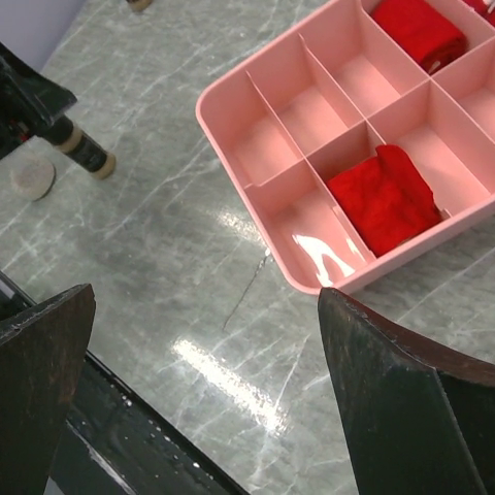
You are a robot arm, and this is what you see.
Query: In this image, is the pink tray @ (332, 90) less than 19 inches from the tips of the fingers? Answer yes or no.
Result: Yes
